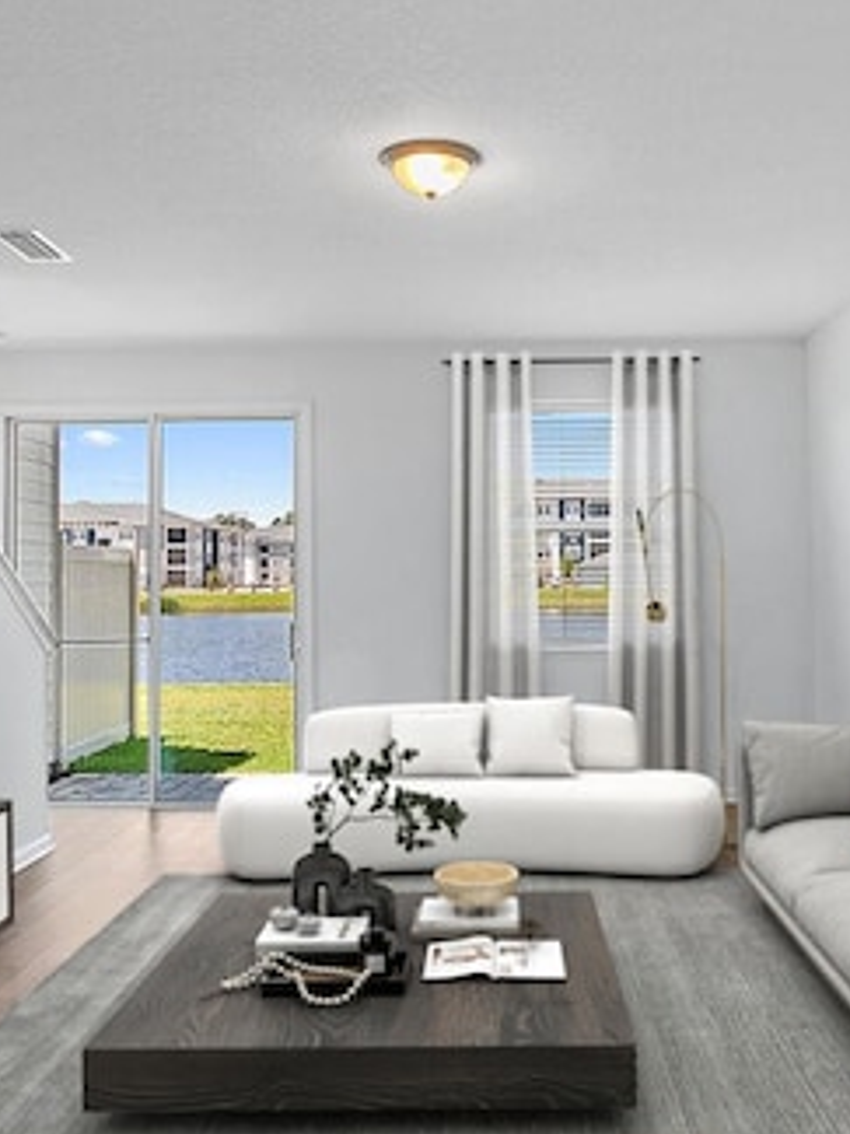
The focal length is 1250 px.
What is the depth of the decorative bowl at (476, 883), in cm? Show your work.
Edge pixels: (433, 878), (520, 878)
True size ~ 27.6 cm
Size in the image = 520 - 433 = 87 px
Distance = focal length * true size / size in the image = 1250 * 27.6 / 87 = 396.6 cm
